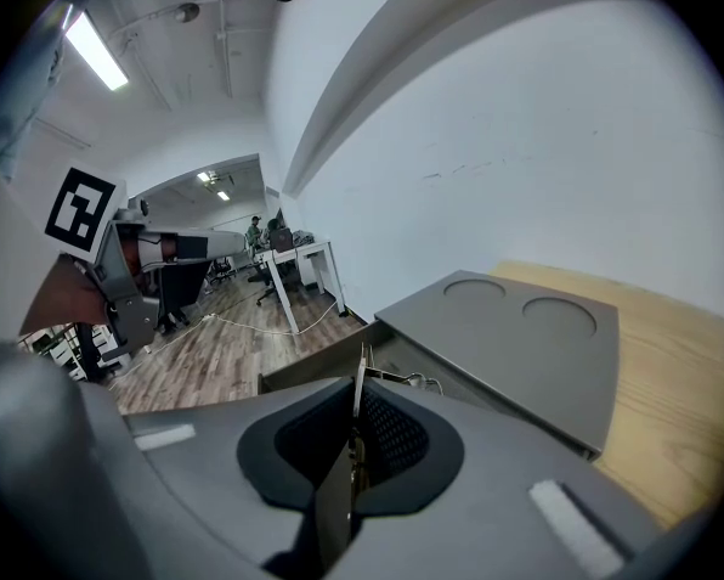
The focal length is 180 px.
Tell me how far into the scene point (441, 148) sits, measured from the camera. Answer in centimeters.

Around 45.9cm.

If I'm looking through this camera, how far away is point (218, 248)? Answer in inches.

It's roughly 5.6in from the lens.

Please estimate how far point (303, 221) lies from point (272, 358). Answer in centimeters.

Approximately 183.8cm.

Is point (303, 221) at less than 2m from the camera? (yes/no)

no

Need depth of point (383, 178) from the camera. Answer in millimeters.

I'd say 745mm.

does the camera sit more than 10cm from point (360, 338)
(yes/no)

yes

